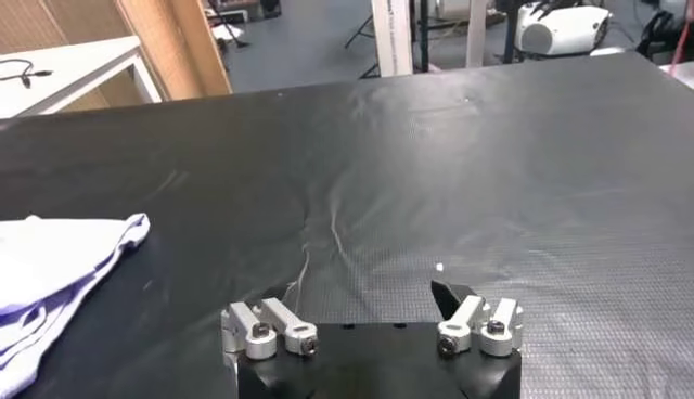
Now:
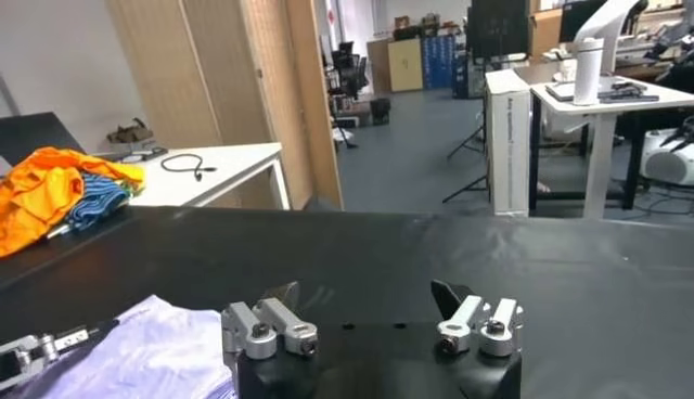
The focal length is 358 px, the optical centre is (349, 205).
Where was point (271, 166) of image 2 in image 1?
[132, 66]
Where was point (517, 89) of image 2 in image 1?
out of view
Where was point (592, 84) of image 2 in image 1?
out of view
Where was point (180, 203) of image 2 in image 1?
[13, 114]
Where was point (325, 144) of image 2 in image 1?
[204, 40]
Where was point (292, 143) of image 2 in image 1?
[164, 43]
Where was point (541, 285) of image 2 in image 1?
[392, 134]
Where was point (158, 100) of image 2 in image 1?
out of view
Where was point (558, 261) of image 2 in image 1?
[410, 111]
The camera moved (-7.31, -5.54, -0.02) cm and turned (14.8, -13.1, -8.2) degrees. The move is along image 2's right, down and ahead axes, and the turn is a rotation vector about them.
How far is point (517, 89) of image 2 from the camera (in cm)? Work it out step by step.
Match in image 1: out of view, so can't triangulate
Depth by eye ≈ 111.7 cm
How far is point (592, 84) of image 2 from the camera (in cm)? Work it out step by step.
Match in image 1: out of view, so can't triangulate
Depth by eye ≈ 110.5 cm
